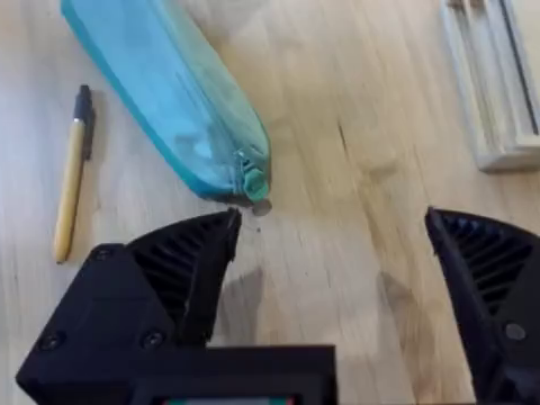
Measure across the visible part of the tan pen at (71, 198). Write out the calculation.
Physical size ≈ 14.9 cm
Edges: (62, 262), (88, 86)
Size in pixels = √((88 - 62)² + (262 - 86)²) = 178 px
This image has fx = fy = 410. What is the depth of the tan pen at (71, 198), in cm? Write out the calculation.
Depth = focal length · physical size / size in pixels = 410 · 14.9 / 178 = 34.3 cm
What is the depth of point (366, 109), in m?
0.397
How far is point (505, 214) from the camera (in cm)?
39.3
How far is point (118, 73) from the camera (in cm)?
33.0
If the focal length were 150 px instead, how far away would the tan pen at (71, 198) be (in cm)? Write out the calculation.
Depth = focal length · physical size / size in pixels = 150 · 14.9 / 178 = 12.6 cm
